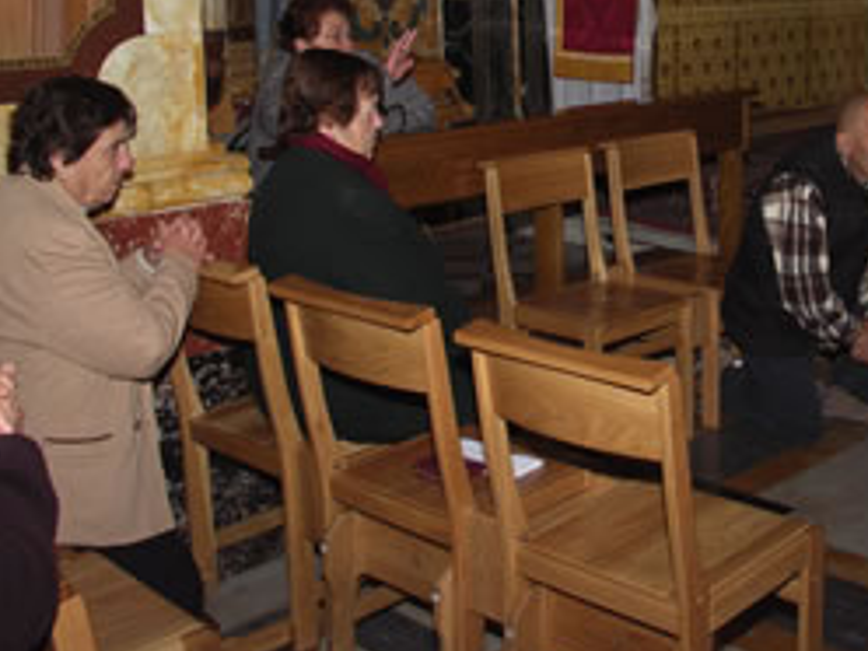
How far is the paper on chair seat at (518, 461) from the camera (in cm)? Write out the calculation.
Endpoints: (460, 446), (543, 468)
True size: about 18.6 cm
Apparent size = sqrt((543 - 460)^2 + (468 - 446)^2) = 86 px
Focal length: about 1350 px
Distance from the camera = focal length * true size / apparent size = 1350 * 18.6 / 86 = 292.0 cm
